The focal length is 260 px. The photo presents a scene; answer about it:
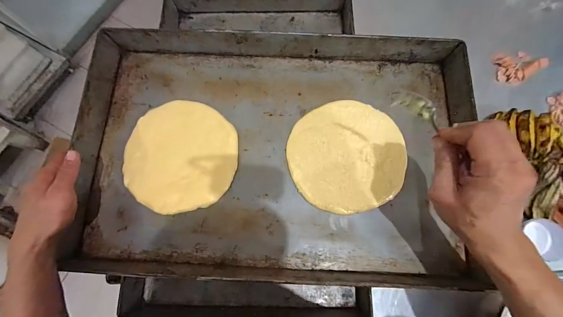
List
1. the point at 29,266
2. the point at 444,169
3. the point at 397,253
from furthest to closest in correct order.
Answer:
1. the point at 397,253
2. the point at 29,266
3. the point at 444,169

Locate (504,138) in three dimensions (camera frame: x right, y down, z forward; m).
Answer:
(0.218, -0.020, 0.249)

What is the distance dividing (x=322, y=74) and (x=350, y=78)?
0.187ft

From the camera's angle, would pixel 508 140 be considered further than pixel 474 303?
No

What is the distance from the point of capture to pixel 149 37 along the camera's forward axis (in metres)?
0.495

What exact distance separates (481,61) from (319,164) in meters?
0.549

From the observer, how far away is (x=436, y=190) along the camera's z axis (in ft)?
0.927

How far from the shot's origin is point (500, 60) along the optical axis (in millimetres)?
642

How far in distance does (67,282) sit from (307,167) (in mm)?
1398

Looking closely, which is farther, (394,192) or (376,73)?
(376,73)

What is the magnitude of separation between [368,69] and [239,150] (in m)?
0.303

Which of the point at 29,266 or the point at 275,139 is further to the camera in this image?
the point at 275,139

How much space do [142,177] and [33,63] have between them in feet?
6.120

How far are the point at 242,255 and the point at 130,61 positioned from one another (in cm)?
44.7

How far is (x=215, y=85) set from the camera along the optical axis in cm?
51.1

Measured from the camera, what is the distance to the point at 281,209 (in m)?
0.447

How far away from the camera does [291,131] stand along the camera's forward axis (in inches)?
18.76

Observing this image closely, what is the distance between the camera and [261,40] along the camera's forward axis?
0.493 m

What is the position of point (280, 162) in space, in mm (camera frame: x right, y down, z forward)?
(-2, 6, 463)

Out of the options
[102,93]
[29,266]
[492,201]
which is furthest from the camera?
[102,93]

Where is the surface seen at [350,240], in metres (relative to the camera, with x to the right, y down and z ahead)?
(0.117, 0.139, 0.434)

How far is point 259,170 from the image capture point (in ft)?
1.519

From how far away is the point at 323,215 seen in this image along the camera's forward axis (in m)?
0.440
